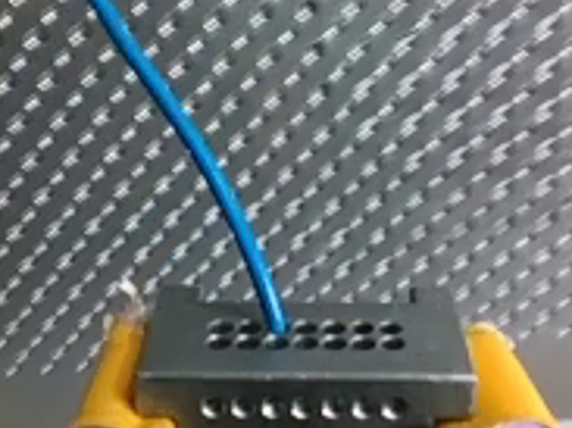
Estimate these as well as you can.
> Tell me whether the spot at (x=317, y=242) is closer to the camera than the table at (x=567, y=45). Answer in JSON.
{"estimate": false}
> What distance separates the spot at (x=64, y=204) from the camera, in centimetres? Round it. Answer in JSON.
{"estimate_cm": 46}
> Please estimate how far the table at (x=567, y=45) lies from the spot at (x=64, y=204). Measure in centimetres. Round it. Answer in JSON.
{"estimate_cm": 25}
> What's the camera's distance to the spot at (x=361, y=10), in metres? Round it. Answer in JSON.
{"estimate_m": 0.40}
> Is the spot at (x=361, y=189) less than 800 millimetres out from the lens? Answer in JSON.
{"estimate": true}
